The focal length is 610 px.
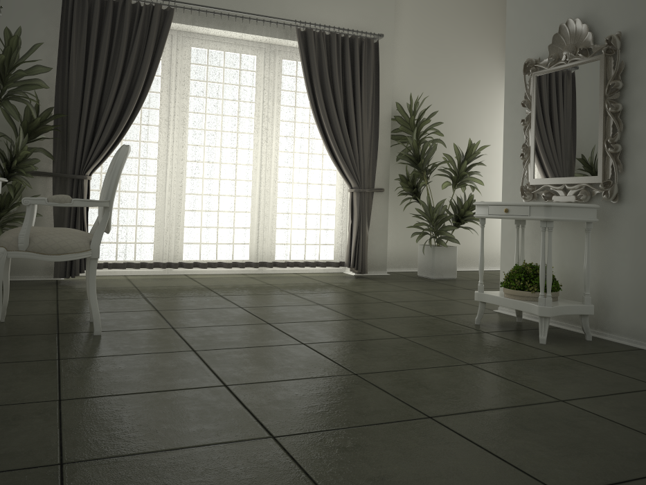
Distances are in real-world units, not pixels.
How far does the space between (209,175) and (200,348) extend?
3146mm

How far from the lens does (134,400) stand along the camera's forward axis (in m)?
2.31

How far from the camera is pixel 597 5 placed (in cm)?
374

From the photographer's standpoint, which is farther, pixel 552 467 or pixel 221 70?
pixel 221 70

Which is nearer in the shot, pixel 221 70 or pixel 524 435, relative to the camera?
pixel 524 435

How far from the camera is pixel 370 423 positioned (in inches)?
84.3

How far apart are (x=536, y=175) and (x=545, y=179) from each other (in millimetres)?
95

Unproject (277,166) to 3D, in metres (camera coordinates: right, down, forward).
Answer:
(-0.47, -0.78, 6.28)

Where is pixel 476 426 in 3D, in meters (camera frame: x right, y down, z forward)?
(0.53, 0.62, 2.15)

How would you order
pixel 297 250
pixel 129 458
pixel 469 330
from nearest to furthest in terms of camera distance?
1. pixel 129 458
2. pixel 469 330
3. pixel 297 250

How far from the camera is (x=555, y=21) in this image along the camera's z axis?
4.06 metres

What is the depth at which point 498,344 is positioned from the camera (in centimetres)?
347

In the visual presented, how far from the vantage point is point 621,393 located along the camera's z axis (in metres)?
2.61

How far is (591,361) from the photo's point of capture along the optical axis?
3153mm

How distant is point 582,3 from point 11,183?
190 inches

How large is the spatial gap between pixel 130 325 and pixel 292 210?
3.02 meters

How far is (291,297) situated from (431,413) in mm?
2800

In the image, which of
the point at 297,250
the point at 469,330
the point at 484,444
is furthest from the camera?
the point at 297,250

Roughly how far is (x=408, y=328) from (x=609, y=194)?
144 cm

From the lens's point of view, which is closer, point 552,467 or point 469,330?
point 552,467

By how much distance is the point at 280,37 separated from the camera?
620 centimetres

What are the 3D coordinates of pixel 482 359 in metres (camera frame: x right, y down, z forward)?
(0.80, 0.58, 3.12)

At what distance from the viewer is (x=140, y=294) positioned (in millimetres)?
4896
